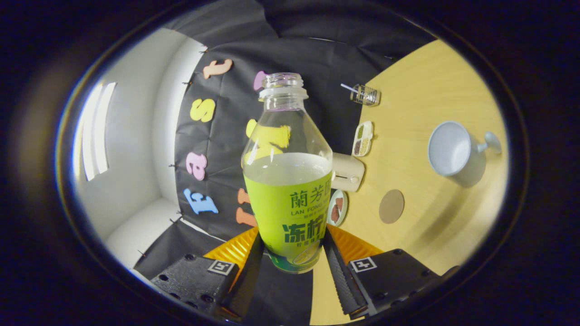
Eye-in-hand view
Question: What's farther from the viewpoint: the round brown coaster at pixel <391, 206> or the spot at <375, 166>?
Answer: the spot at <375, 166>

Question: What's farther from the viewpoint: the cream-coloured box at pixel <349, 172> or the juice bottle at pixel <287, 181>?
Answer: the cream-coloured box

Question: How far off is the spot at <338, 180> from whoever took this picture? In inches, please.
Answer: 20.5in

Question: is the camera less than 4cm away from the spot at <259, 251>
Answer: nope

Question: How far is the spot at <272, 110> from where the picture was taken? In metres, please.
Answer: 0.086m

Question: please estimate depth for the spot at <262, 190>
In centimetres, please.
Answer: 8.1cm

